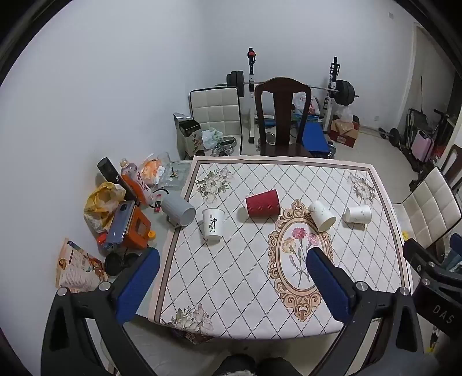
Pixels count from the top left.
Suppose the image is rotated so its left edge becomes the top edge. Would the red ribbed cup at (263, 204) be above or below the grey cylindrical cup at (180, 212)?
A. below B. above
A
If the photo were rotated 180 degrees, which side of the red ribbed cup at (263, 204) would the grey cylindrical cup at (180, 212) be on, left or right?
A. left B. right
B
